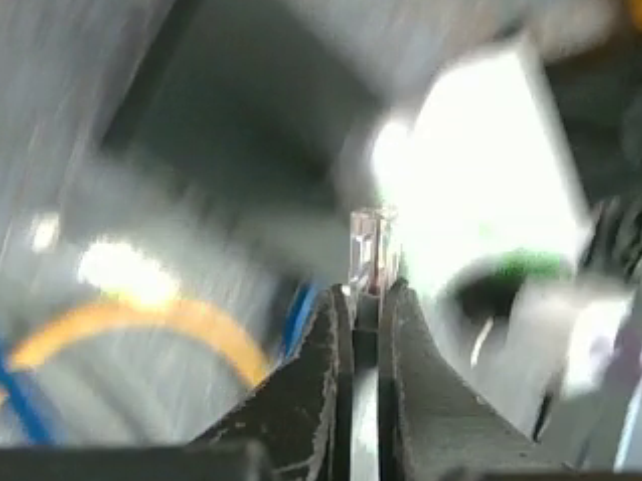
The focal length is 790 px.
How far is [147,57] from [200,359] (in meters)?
0.125

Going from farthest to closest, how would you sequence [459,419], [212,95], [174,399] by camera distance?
1. [174,399]
2. [212,95]
3. [459,419]

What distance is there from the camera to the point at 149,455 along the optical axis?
0.036m

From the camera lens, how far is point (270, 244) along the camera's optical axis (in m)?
0.340

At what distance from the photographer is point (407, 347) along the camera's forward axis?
110mm

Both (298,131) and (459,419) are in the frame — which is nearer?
(459,419)

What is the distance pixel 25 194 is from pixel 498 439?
0.240 m

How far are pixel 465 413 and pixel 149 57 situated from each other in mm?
250

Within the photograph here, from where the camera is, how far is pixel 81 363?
30.2 centimetres

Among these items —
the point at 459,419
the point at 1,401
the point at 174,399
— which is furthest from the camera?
the point at 174,399

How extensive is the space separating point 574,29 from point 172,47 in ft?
1.177

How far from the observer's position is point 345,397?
95 millimetres

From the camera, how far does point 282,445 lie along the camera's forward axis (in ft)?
0.258

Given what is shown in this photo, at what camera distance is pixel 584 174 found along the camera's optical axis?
23.8 cm

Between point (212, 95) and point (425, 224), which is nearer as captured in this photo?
point (425, 224)

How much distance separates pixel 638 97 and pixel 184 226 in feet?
0.610

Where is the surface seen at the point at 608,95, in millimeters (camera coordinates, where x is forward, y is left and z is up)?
(232, -87, 44)

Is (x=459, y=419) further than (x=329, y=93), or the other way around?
(x=329, y=93)

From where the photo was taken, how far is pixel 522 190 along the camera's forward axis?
185mm

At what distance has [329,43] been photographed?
34.9 cm

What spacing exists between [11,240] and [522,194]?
183 mm

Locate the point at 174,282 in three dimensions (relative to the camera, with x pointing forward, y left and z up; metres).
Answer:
(0.328, 0.059, -0.017)

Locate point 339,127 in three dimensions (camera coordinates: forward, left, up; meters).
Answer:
(0.356, -0.009, 0.051)
